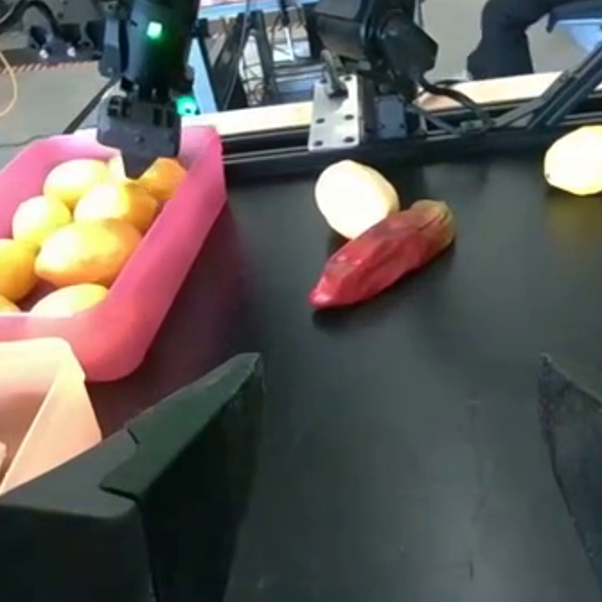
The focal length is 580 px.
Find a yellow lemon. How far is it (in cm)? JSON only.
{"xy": [40, 214], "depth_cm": 47.3}
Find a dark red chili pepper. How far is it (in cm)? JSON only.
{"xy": [408, 239], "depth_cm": 41.1}
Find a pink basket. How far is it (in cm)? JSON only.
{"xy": [108, 333], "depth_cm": 35.1}
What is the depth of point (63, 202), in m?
0.500
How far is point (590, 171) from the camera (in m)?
0.453
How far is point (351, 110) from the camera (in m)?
0.613
